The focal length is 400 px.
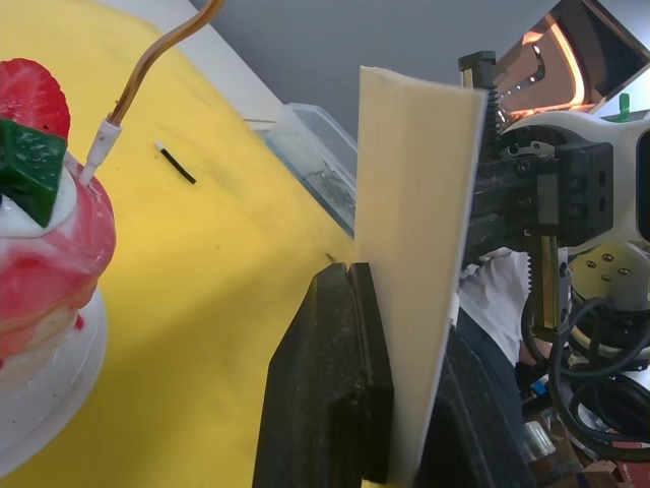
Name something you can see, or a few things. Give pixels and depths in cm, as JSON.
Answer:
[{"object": "loose match", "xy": [175, 164], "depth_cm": 29.0}, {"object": "pink cake", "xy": [41, 234], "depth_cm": 10.7}]

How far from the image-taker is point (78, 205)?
0.401ft

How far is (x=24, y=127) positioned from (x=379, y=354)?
0.342ft

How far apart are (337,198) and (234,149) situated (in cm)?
13.4

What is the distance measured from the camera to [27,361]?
0.408 ft

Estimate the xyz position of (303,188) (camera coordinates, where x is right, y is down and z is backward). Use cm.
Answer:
(-2.4, -6.1, -43.6)

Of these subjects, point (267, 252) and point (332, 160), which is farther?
point (332, 160)

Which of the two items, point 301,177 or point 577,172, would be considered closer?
point 577,172

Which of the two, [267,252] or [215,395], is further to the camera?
[267,252]

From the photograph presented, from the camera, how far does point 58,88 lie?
0.406 feet

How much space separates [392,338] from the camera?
61 mm

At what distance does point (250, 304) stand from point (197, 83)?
28.8cm

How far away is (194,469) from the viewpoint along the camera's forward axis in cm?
15.7

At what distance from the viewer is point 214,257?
254mm

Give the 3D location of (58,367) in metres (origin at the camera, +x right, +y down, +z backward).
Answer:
(-0.096, 0.044, -0.143)

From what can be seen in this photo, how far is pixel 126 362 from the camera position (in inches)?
6.65

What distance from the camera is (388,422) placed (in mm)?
60

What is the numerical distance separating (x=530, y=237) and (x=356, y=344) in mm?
118
